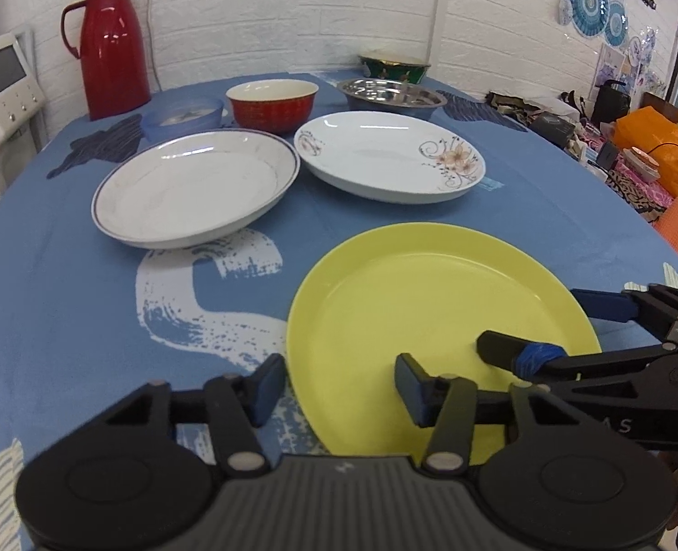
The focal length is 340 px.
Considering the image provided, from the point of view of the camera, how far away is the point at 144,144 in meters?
0.367

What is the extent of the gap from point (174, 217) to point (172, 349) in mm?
119

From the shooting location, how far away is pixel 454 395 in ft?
0.295

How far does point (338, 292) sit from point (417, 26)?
826 mm

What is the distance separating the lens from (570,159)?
0.428 m

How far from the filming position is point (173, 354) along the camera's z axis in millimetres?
168

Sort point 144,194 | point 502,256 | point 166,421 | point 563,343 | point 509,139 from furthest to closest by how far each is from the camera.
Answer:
1. point 509,139
2. point 144,194
3. point 502,256
4. point 563,343
5. point 166,421

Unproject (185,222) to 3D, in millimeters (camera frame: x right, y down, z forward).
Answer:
(-118, -41, 240)

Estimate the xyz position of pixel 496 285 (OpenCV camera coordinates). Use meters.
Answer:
(0.107, 0.007, 0.214)

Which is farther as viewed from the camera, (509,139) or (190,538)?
(509,139)

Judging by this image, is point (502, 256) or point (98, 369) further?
point (502, 256)

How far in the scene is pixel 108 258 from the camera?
0.711 ft

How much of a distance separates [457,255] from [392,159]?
6.01 inches

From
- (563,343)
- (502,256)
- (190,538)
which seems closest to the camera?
(190,538)

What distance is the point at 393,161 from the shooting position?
13.09 inches

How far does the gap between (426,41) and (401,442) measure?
3.009ft

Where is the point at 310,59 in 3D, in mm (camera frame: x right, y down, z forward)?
(-71, -504, 674)

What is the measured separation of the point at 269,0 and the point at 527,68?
2.717ft

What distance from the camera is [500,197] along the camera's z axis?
1.011 ft

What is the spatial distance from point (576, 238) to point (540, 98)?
985 millimetres

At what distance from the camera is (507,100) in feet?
2.952

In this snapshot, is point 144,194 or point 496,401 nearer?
point 496,401

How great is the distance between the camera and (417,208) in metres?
0.278
